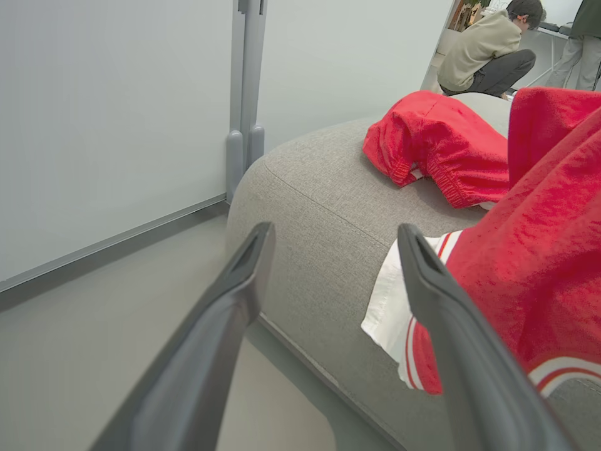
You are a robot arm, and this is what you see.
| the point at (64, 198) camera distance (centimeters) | 49.4 |
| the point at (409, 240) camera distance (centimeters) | 9.3 |
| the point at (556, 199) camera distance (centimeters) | 14.6 |
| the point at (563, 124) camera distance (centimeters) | 18.9 |
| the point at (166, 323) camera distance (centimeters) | 55.8 |
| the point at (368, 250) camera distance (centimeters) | 32.1 |
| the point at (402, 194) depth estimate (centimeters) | 35.2 |
